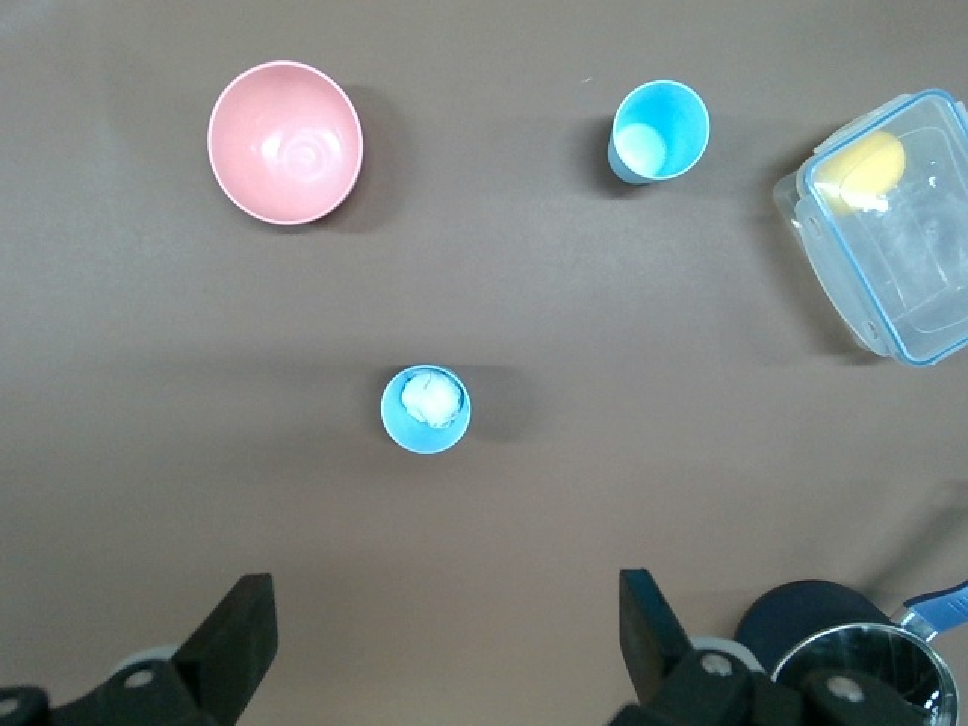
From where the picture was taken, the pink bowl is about 21 inches away.
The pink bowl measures 5 inches across.
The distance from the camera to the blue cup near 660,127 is 20 inches.
